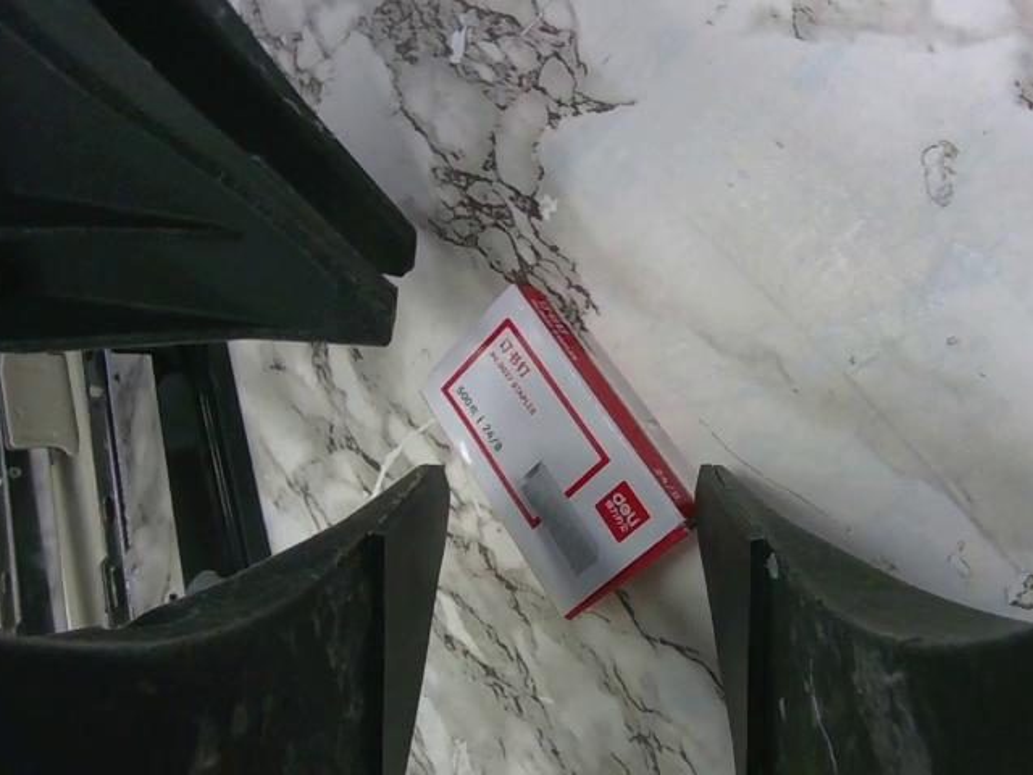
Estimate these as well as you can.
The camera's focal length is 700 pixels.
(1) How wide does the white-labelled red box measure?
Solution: 4.4 cm
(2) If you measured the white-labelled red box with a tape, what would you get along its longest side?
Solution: 7.1 cm
